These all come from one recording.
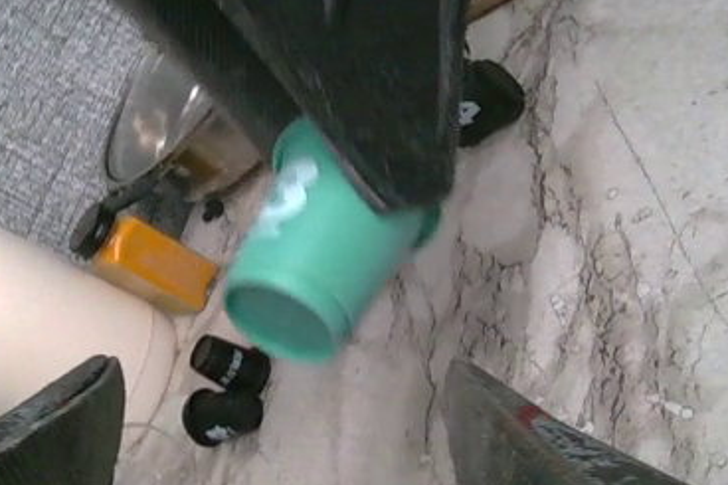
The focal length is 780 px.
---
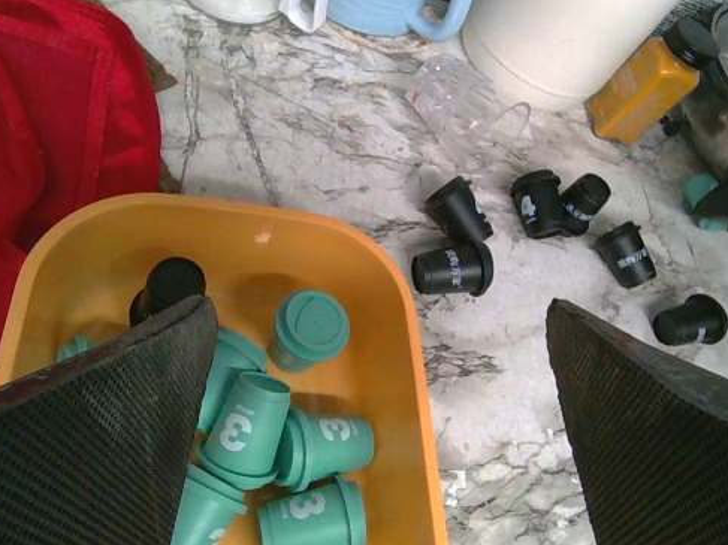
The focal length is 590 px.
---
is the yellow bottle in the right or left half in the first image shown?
left
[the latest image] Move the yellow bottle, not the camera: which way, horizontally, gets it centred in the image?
left
